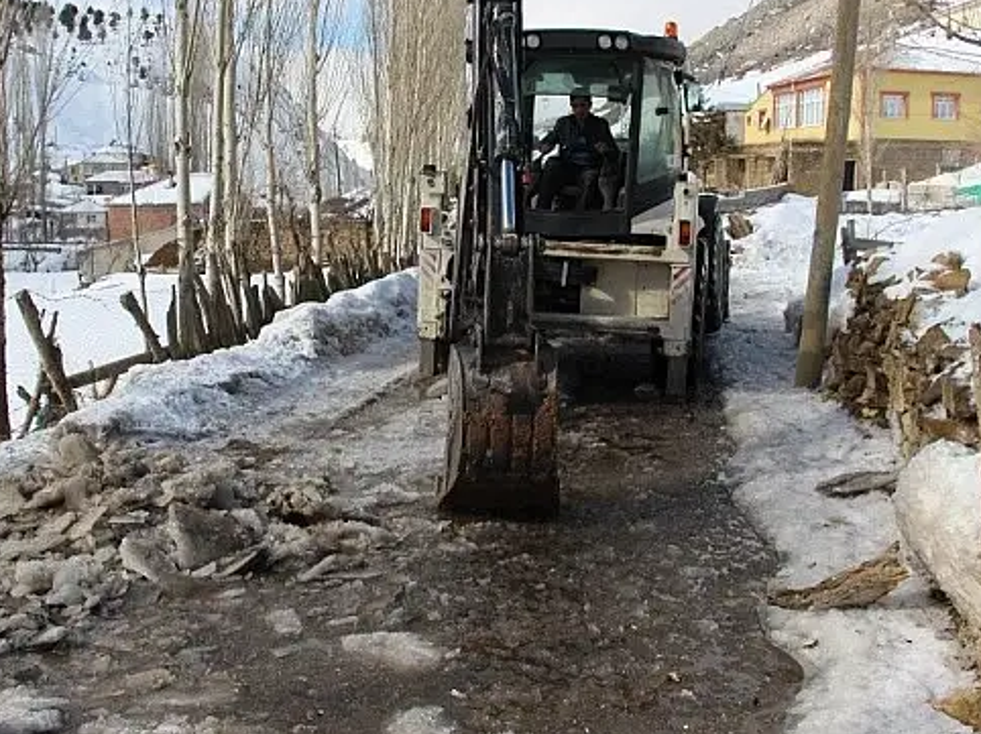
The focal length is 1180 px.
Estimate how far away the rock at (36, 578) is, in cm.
529.7
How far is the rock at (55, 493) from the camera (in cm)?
628.9
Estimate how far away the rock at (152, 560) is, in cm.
552.3
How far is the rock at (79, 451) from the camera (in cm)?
692.2
